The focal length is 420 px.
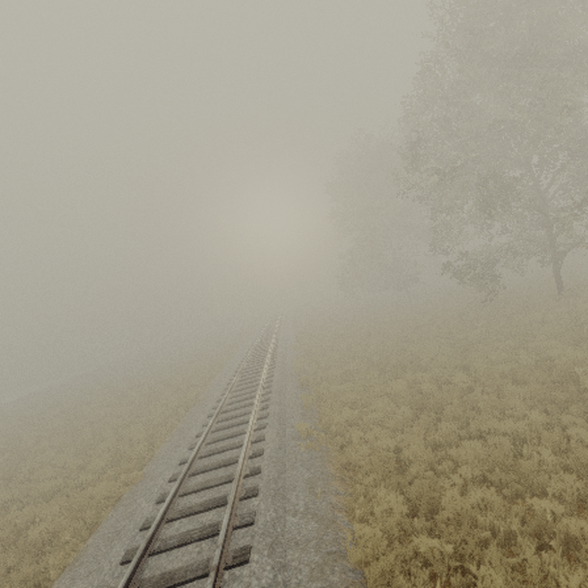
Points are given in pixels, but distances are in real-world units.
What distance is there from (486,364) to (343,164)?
32.7 meters

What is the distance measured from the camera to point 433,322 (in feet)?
84.1

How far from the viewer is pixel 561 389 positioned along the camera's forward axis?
10.9 m

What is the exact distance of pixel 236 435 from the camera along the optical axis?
13566 mm

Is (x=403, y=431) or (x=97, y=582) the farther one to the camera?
(x=403, y=431)

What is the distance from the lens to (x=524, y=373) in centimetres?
1203

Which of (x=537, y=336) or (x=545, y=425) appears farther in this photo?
(x=537, y=336)

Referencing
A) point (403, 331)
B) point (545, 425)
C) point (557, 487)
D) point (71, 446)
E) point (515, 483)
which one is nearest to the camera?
point (557, 487)

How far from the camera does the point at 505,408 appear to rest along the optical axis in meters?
10.9

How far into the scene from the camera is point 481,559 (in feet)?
21.8

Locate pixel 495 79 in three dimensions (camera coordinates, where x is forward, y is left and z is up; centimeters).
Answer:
(1988, -1013, 1078)

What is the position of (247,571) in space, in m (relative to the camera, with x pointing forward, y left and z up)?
(6.89, 0.70, -4.29)

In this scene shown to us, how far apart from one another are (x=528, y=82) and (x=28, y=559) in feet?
81.7

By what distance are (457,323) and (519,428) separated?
12.0 metres

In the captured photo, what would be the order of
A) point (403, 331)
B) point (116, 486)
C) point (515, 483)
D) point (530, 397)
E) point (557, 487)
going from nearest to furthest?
point (557, 487), point (515, 483), point (530, 397), point (116, 486), point (403, 331)

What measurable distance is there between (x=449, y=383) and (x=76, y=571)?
37.9 ft

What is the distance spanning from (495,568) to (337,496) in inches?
138

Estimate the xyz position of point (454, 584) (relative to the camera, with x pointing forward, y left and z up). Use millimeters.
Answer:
(6097, -2284, -4067)

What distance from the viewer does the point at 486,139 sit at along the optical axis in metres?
25.3

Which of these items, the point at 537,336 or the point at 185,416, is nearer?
the point at 537,336

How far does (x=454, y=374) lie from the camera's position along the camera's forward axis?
48.5ft
